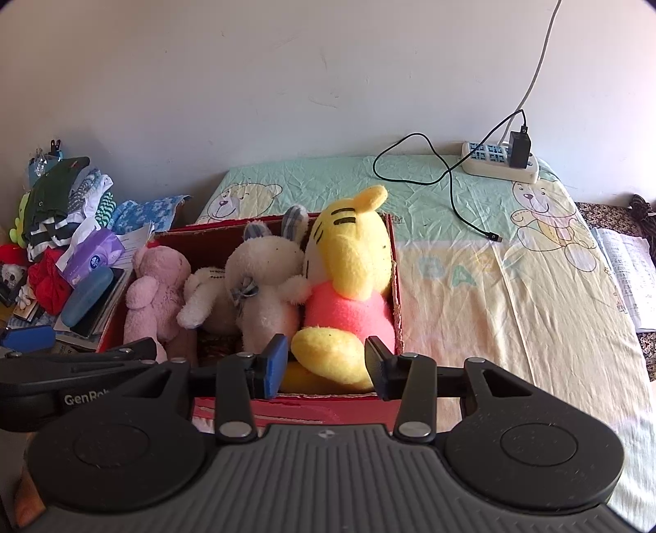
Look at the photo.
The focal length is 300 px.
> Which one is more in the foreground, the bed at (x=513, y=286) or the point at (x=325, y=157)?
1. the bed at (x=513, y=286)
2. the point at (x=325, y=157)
1
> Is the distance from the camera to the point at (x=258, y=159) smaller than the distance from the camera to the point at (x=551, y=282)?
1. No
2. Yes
1
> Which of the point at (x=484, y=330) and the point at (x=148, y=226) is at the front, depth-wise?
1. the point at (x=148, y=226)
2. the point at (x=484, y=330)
2
